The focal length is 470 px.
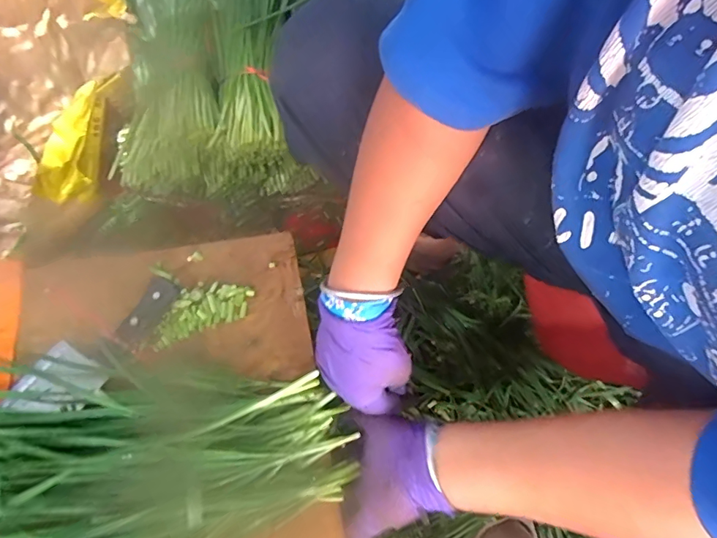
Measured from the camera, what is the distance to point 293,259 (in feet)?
1.699

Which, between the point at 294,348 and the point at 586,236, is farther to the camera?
the point at 294,348

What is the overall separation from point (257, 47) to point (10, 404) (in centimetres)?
48.9

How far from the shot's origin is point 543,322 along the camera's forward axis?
0.536m

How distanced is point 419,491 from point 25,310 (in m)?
0.421

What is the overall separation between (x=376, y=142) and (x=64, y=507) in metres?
0.391

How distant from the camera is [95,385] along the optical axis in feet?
1.439

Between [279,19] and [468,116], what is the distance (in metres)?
0.428

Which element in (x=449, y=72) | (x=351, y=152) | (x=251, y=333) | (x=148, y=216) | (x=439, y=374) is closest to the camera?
(x=449, y=72)

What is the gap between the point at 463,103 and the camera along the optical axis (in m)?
0.299

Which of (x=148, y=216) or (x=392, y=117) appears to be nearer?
(x=392, y=117)

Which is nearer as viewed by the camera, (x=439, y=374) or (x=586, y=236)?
(x=586, y=236)

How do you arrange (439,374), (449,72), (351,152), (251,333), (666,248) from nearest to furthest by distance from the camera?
(666,248), (449,72), (351,152), (251,333), (439,374)

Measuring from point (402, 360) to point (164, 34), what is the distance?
1.795 ft

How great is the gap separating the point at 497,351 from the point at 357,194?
1.072 feet

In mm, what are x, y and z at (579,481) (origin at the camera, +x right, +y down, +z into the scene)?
(140, 135, 297)

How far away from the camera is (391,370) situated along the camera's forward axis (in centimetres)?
37.8

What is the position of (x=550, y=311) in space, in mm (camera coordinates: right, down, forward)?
(216, 48, 526)

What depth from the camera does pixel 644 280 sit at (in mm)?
249

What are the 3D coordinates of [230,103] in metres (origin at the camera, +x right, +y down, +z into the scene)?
(-0.167, -0.217, 0.611)

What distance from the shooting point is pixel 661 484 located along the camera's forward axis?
27.0 centimetres

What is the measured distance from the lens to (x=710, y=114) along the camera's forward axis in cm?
18.7

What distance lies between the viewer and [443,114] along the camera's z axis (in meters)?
0.308
